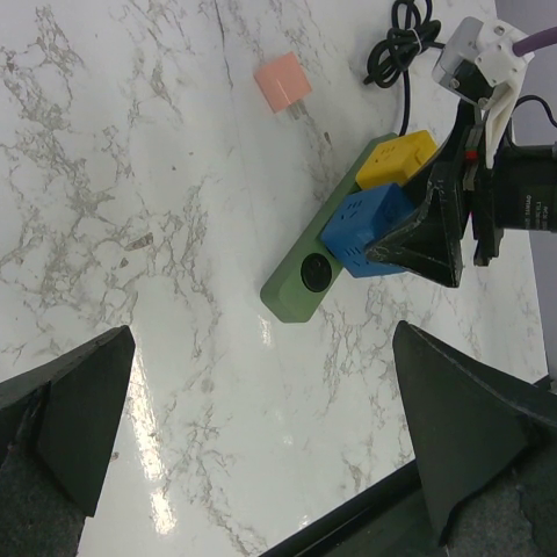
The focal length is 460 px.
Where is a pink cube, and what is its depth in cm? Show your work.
Location: (281, 82)
Endpoints: (271, 59), (293, 103)
Size in the image = √((293 − 271)² + (103 − 59)²) = 49 px
Real size ≈ 4.4 cm
Depth = focal length × real size / size in the image = 460 × 4.4 / 49 = 41.3 cm
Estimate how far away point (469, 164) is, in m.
0.284
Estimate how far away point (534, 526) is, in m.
0.072
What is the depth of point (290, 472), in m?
0.439
